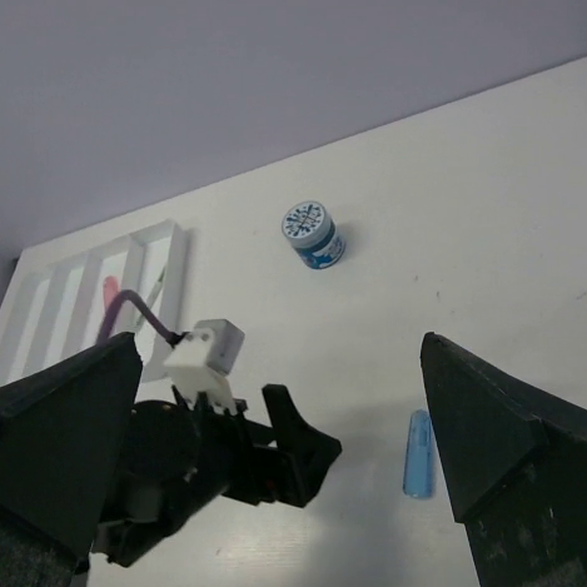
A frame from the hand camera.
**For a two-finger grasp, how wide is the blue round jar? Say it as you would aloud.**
Six centimetres.

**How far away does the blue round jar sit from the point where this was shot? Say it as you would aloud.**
Sixty-three centimetres.

